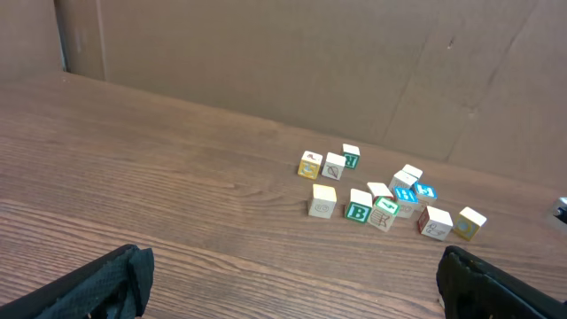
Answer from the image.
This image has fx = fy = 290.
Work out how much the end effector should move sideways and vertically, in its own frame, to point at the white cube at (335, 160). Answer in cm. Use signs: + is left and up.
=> (-8.0, -13.1)
